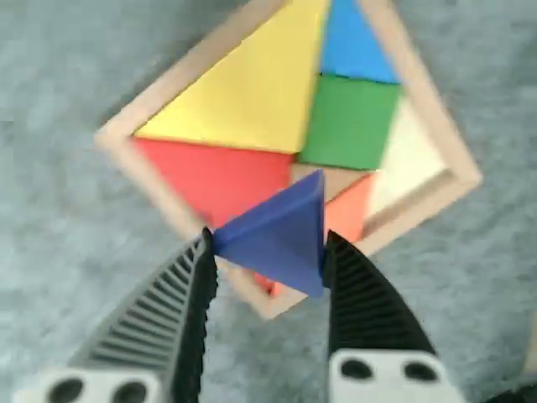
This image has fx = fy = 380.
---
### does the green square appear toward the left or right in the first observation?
Right.

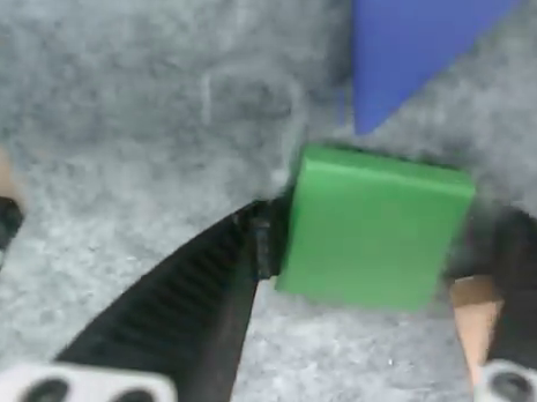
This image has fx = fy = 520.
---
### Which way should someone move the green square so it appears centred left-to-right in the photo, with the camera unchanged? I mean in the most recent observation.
Left.

